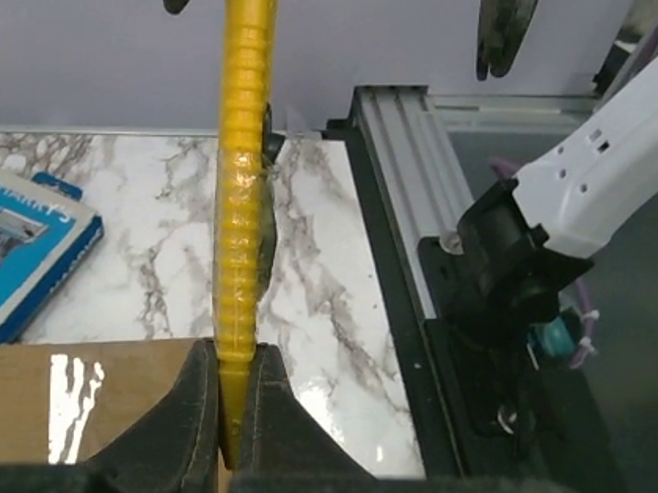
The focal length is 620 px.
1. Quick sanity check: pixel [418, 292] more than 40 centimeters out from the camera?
Yes.
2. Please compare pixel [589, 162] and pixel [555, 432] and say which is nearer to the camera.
Pixel [589, 162].
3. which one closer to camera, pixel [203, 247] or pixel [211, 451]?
Pixel [211, 451].
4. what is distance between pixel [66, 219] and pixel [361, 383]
28.5 centimeters.
